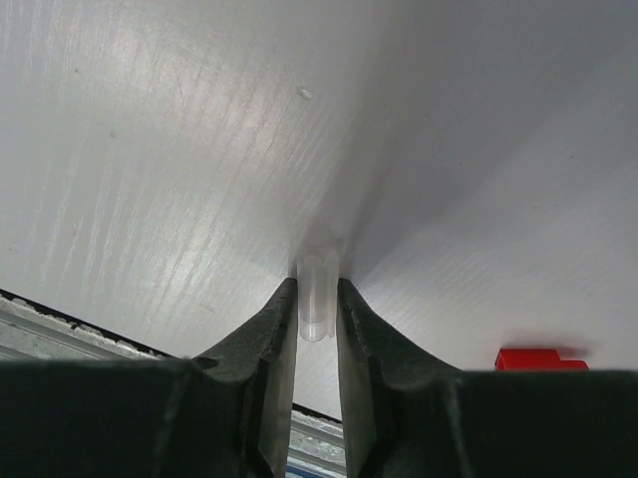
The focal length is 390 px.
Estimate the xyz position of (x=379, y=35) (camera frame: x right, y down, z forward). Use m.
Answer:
(0.014, -0.051, 0.097)

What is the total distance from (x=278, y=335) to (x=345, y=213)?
52 millimetres

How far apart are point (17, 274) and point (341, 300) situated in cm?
13.8

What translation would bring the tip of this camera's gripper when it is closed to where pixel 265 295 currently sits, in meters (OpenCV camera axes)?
(-0.021, 0.006, 0.007)

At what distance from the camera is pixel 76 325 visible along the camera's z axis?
0.580ft

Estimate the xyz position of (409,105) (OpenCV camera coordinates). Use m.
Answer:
(0.024, -0.037, 0.107)

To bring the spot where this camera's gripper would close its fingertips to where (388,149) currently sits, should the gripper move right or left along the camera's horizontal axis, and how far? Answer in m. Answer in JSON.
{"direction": "right", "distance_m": 0.021}

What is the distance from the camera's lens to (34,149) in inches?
4.91

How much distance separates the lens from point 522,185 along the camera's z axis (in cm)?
11.9

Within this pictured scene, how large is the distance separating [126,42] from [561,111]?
119mm

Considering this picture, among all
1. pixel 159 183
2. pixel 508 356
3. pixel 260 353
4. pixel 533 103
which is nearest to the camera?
pixel 260 353

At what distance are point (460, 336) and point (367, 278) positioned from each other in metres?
0.051

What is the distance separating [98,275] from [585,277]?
0.611 feet

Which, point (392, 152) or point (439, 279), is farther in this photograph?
point (439, 279)

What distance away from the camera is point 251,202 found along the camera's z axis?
13.0 centimetres

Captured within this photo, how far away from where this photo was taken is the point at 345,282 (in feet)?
0.448

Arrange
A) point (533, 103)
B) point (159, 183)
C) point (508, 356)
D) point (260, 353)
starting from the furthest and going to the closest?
point (508, 356)
point (159, 183)
point (533, 103)
point (260, 353)

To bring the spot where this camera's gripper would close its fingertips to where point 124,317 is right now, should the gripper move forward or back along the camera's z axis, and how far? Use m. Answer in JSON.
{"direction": "forward", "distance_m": 0.022}

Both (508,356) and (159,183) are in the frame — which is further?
(508,356)

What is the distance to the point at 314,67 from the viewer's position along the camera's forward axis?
0.103 meters

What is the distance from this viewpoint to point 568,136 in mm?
109

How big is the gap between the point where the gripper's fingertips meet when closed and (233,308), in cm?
3.9

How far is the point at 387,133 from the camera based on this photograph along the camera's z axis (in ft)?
0.369

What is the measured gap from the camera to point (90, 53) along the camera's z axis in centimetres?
10.5

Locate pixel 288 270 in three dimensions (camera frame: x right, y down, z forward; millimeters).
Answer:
(-13, 12, 147)

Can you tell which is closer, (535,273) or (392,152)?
(392,152)

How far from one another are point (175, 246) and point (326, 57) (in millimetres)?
86
